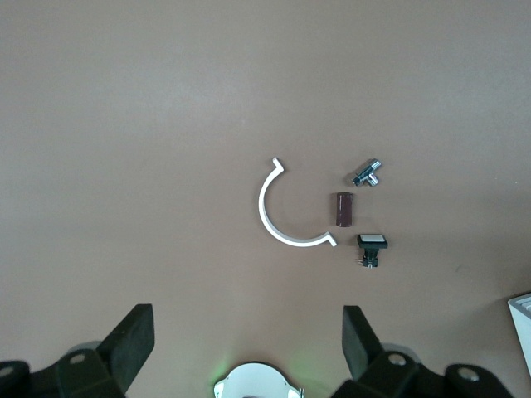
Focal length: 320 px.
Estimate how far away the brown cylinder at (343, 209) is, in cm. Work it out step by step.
Physical size: about 6.3 cm
Edges: (343, 226), (345, 192)
Size in pixels = sqrt((345 - 343)^2 + (226 - 192)^2) = 34 px
Depth = focal length * physical size / size in pixels = 320 * 6.3 / 34 = 59.3 cm
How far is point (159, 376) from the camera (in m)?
0.728
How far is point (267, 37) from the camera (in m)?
0.562
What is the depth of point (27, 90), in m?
0.621
